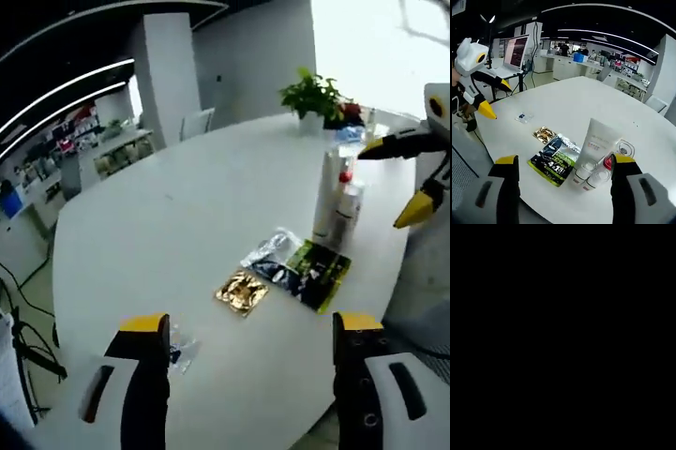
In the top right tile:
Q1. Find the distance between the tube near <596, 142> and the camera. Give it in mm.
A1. approx. 154 mm

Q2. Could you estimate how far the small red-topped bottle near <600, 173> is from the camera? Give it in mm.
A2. approx. 136 mm

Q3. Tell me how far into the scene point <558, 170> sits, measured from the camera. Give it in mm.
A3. approx. 239 mm

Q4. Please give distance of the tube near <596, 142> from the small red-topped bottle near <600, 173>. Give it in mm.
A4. approx. 58 mm

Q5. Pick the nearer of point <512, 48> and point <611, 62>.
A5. point <512, 48>

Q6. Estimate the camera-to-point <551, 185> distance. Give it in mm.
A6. approx. 202 mm

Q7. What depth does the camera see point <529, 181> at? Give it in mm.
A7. approx. 200 mm

